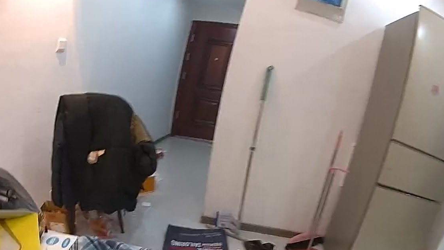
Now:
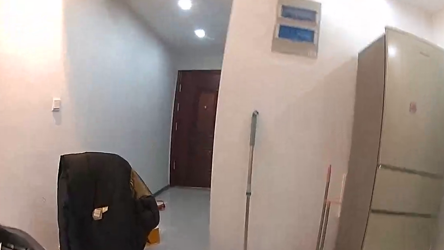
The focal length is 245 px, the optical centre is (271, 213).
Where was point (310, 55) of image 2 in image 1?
[335, 20]
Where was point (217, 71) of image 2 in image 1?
[234, 24]
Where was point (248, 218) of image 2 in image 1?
[249, 174]
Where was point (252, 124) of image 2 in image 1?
[266, 78]
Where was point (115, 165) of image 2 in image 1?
[116, 107]
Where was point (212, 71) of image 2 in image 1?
[229, 24]
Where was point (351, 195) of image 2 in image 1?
[357, 166]
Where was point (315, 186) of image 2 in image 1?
[322, 151]
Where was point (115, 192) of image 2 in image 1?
[113, 136]
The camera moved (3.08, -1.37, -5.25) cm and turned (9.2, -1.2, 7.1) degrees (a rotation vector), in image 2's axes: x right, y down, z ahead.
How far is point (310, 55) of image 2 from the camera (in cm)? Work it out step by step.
Match in image 1: (335, 20)
Lens distortion: too large to triangulate
Depth by eye ~ 142.7 cm
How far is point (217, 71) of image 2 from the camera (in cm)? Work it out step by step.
Match in image 1: (234, 24)
Lens distortion: too large to triangulate
Depth by eye ~ 366.1 cm
